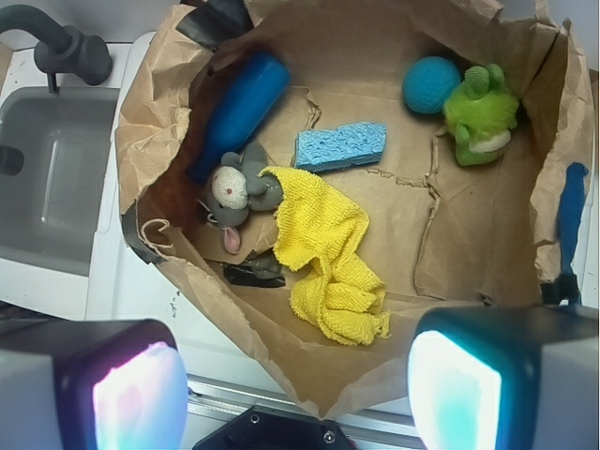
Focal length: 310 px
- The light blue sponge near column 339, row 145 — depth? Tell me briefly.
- Around 22.1 cm.
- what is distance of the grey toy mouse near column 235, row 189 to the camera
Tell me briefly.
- 20.6 cm or so.
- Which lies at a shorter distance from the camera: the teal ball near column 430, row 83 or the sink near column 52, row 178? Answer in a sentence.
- That's the teal ball.
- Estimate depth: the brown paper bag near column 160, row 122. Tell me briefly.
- Around 15.9 cm.
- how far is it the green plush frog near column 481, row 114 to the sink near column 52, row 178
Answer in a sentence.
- It's about 44.8 cm.
